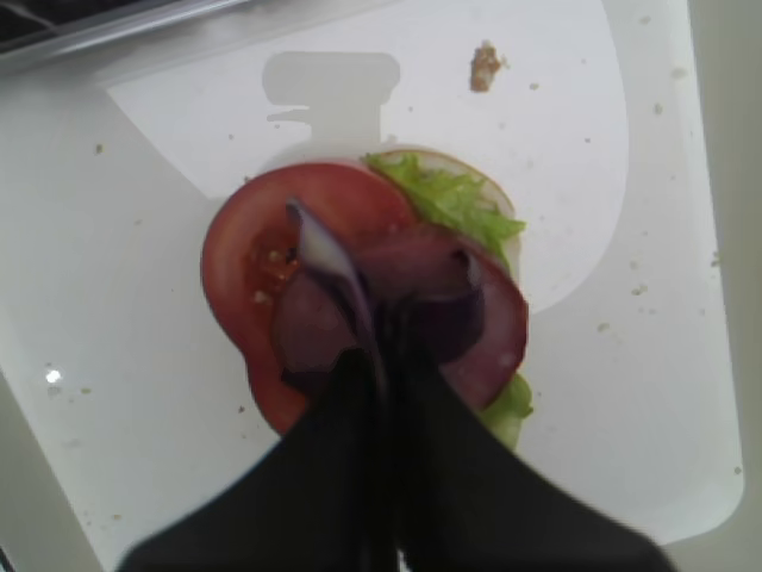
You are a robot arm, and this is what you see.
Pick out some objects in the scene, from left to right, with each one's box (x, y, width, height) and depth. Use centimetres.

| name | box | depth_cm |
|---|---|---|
| red tomato slice | [201, 163, 215, 271] | 15.4 |
| green lettuce leaf | [366, 153, 159, 115] | 15.4 |
| brown crumb | [470, 41, 32, 52] | 17.2 |
| green lettuce leaf | [479, 373, 54, 77] | 16.3 |

